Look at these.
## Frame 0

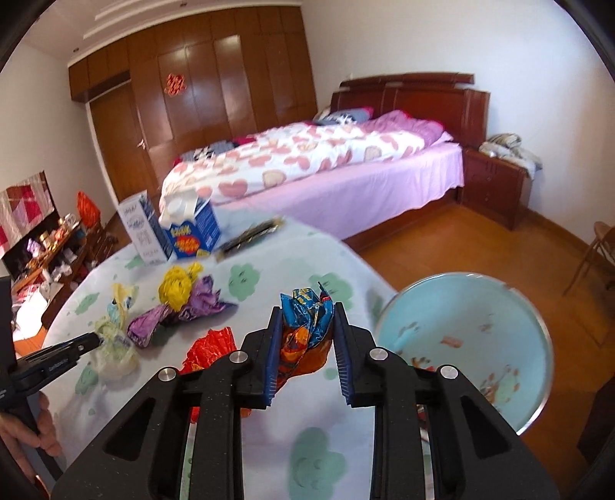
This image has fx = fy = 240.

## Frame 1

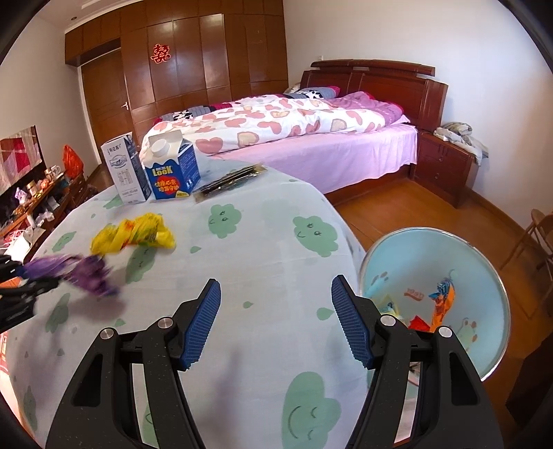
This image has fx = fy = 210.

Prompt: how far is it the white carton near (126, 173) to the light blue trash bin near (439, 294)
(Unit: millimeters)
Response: Best guess: 551 mm.

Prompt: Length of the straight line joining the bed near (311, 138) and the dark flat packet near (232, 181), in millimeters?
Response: They're about 868 mm apart.

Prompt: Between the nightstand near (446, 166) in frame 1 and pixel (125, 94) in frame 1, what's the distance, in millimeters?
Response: roughly 4274 mm

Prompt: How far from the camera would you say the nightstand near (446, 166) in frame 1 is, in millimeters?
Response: Roughly 1212 mm from the viewpoint.

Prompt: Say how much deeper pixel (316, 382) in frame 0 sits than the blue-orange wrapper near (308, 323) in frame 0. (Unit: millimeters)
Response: Roughly 66 mm.

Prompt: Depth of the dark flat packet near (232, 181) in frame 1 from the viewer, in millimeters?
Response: That's 329 mm.

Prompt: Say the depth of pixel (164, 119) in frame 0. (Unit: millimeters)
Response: About 2430 mm from the camera.

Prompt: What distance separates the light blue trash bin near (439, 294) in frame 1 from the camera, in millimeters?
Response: Maybe 238 mm.

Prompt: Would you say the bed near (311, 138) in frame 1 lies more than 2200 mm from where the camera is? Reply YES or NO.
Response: NO

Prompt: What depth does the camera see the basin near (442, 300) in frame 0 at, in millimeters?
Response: Roughly 277 mm from the viewpoint.

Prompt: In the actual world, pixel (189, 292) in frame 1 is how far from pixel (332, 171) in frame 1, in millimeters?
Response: Looks like 1118 mm.

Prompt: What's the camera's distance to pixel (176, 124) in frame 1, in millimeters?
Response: Somewhere near 1132 mm.

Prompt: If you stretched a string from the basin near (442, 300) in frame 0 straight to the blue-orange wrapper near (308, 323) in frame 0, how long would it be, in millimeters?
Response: The distance is about 253 mm.

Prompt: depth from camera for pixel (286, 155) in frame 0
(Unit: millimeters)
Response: 1074 mm or so.

